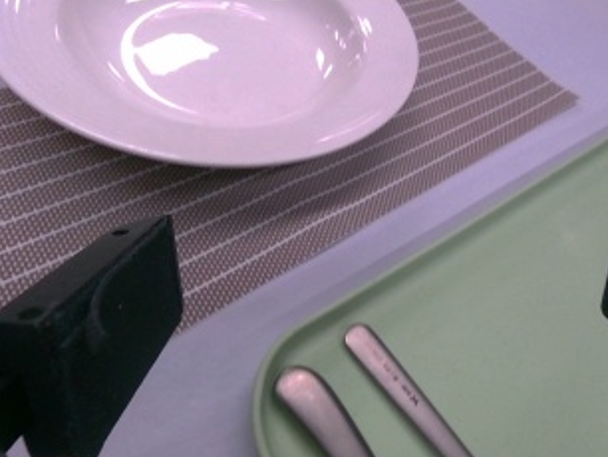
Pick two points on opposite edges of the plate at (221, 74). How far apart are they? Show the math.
Actual span: about 18.0 cm
Opposite edges: (2, 75), (414, 75)
Span in the image = 414 - 2 = 412 px
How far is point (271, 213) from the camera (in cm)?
20.1
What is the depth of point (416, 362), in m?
0.18
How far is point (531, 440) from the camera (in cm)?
16.9
